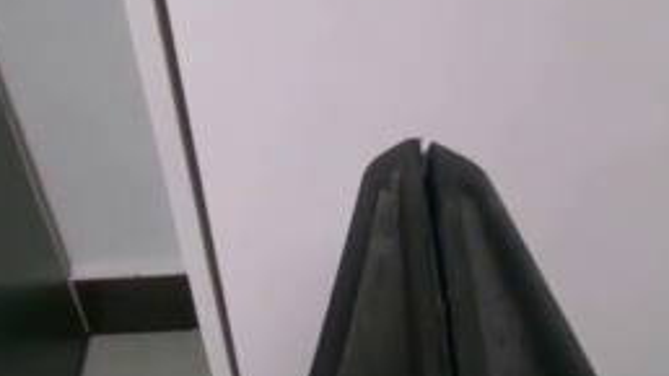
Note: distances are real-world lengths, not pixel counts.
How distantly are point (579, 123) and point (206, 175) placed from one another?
5.97 inches

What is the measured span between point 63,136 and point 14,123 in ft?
0.124

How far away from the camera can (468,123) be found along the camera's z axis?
34.0 cm

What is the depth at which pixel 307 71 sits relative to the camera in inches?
12.62

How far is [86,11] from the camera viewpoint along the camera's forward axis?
2.037 feet

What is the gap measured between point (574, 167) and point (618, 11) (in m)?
0.073

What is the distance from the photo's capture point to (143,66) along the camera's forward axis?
0.316 meters

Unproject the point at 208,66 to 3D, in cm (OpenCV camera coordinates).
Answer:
(-4.6, -4.5, 31.7)

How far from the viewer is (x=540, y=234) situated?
0.384m

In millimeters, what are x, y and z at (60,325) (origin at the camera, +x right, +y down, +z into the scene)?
(-244, 122, 766)

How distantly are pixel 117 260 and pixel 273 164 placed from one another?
1.612 feet

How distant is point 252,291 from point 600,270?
0.164 m

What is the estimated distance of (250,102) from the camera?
1.077 ft

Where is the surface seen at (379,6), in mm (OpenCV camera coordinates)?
(16, -64, 303)

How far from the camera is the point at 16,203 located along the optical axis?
68.2 centimetres

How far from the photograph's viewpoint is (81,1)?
61.6cm

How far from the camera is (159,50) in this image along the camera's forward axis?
0.309m
